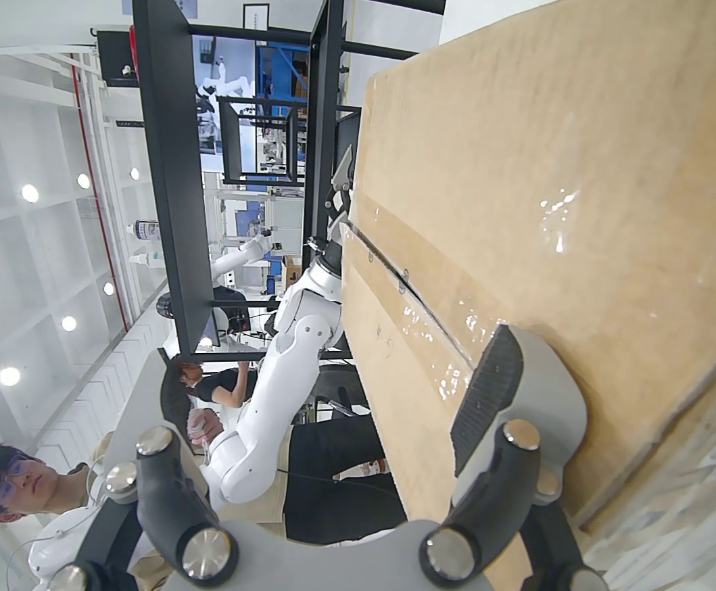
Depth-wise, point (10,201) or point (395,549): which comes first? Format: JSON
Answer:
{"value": "point (395,549)"}
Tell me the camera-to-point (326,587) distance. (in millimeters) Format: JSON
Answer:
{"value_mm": 51}
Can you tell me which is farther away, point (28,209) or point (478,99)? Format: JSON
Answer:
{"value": "point (28,209)"}
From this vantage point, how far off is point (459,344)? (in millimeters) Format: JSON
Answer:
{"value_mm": 151}
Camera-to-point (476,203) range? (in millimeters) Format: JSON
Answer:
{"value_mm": 144}
